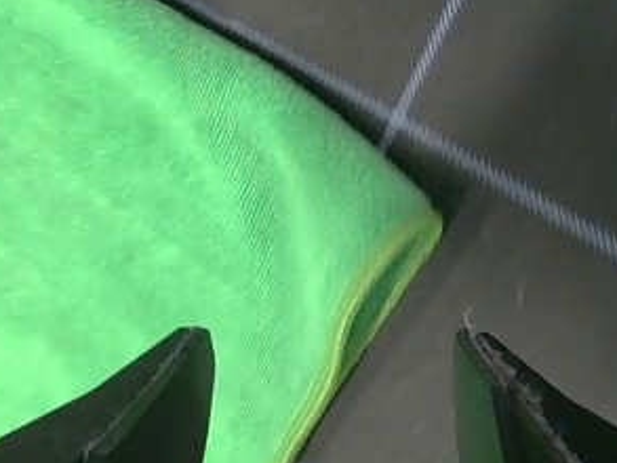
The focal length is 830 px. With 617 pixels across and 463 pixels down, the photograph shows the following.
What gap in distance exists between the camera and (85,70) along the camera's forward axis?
24.3cm

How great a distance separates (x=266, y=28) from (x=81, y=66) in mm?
59

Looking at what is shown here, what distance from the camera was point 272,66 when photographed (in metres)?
0.224

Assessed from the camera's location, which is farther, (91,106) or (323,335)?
(91,106)

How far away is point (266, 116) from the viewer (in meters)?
0.216

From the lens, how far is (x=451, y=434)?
223 mm

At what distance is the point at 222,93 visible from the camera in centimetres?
22.1

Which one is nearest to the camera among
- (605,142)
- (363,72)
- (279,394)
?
(605,142)

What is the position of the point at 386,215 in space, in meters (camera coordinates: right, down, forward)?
(0.019, -0.004, 0.199)

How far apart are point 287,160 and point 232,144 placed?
0.017m

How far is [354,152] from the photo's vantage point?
0.678 feet

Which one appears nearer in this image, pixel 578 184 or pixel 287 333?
pixel 578 184

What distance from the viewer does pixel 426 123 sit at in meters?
0.208

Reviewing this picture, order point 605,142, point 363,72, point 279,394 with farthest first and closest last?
point 279,394 → point 363,72 → point 605,142

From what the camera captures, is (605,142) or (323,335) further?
(323,335)

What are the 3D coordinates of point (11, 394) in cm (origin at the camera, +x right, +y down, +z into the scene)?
(-10.1, 5.6, 28.4)

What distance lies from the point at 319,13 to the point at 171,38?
42mm

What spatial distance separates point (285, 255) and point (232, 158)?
1.17 inches

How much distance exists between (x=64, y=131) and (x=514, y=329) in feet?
0.473

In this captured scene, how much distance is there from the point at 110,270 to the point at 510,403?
17.2 centimetres

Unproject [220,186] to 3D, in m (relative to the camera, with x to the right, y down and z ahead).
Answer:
(-0.024, -0.012, 0.230)

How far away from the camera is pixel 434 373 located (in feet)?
0.727

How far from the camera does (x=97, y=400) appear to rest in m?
0.105
